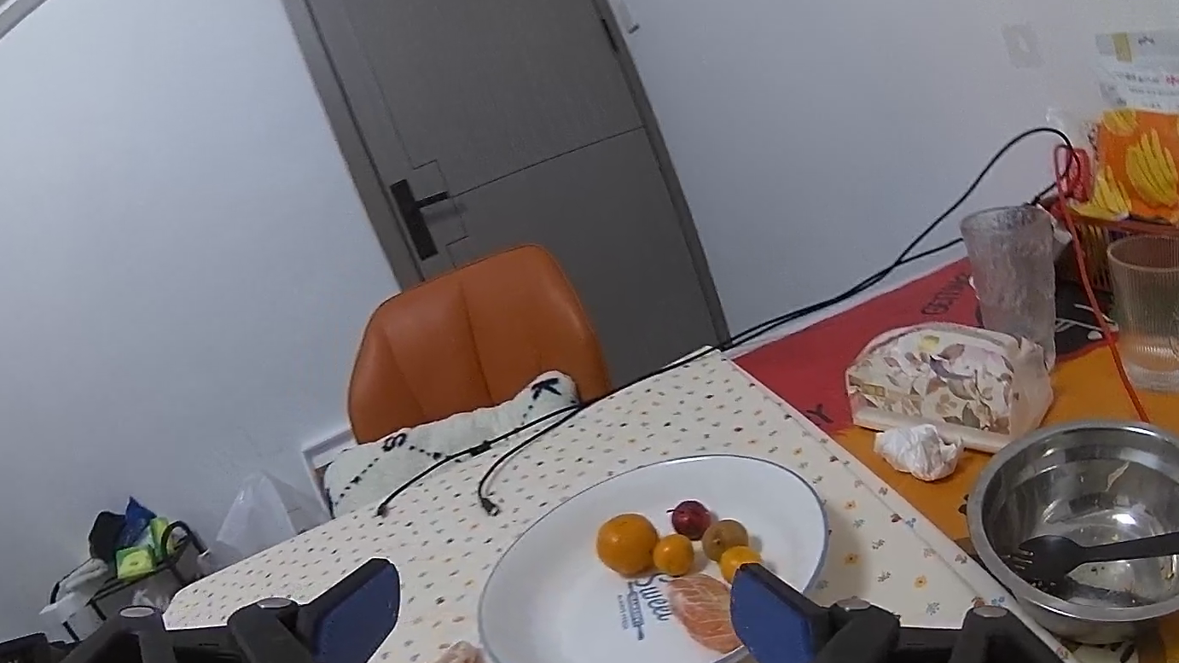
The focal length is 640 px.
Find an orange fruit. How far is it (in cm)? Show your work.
Location: (626, 541)
Edge pixels: (619, 572), (633, 513)
Size in the image = √((633 - 619)² + (572 - 513)²) = 61 px
Actual size ≈ 3.8 cm
Depth = focal length · actual size / size in the image = 640 · 3.8 / 61 = 39.9 cm
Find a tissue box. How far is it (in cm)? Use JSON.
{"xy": [977, 383], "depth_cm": 34.4}
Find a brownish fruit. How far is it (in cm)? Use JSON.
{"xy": [725, 533], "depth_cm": 36.1}
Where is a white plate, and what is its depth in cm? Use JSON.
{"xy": [565, 626], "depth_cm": 37.7}
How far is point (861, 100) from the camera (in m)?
0.877
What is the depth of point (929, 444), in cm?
35.0
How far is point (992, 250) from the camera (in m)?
0.377
